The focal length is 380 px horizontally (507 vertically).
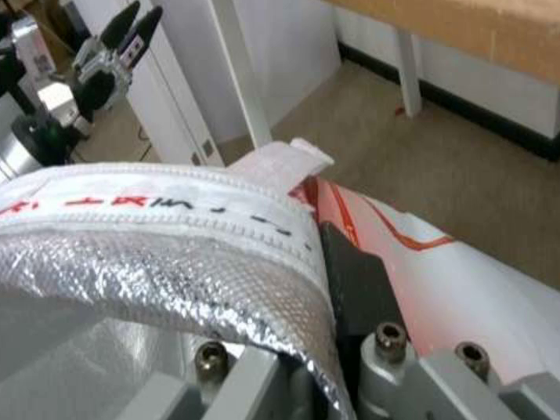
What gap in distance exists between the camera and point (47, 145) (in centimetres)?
41.4

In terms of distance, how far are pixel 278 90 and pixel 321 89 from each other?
0.607ft

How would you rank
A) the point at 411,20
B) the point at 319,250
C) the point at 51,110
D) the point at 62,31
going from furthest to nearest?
the point at 62,31
the point at 51,110
the point at 411,20
the point at 319,250

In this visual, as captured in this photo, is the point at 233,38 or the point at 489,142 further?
the point at 489,142

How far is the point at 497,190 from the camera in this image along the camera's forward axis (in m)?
0.990

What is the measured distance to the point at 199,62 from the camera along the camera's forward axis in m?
1.396

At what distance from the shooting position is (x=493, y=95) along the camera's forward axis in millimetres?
1055

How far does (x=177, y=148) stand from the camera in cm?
134.0

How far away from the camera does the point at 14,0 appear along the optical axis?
2.604m

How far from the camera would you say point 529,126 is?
100.0cm

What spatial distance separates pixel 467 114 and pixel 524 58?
112.6cm

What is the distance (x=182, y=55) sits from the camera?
1355 millimetres

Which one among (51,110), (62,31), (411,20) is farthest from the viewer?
(62,31)

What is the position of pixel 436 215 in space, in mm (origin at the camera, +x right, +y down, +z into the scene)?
(425, 11, 1022)

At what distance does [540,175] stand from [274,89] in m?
0.936

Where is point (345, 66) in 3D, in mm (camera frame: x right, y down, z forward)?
(273, -452, 1608)

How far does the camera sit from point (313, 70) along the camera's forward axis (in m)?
1.581

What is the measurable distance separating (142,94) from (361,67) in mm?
850

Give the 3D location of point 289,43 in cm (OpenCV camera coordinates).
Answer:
(3.6, -48.2, 148.4)

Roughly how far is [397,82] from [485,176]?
0.483m

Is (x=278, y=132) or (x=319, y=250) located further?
(x=278, y=132)

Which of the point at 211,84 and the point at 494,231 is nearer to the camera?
the point at 494,231

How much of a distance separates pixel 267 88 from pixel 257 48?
0.423 feet
